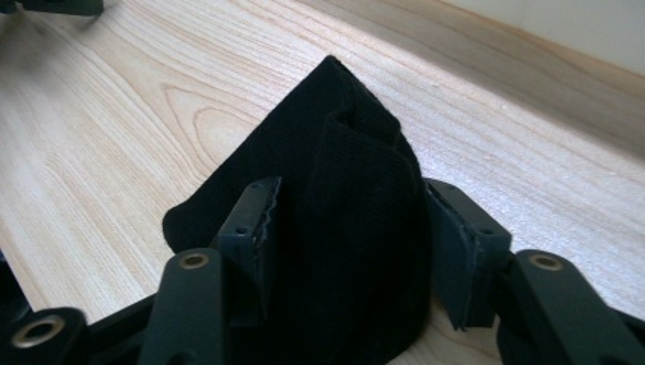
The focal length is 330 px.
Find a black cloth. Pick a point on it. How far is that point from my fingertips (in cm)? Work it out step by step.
Where the fingertips would meet: pixel (348, 201), depth ≈ 11.2 cm
Black cloth: pixel (347, 309), depth ≈ 8.8 cm
Forward = object depth - fingertip depth = 8.8 - 11.2 = -2.4 cm
Right of the fingertips ≈ -0.2 cm
Down from the fingertips ≈ 2.7 cm
Straight-line distance = √(forward² + right² + down²) = √((-2.4)² + (-0.2)² + 2.7²) = 3.6 cm
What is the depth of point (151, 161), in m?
0.161
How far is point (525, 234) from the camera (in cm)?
10.2
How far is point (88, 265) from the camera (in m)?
0.157
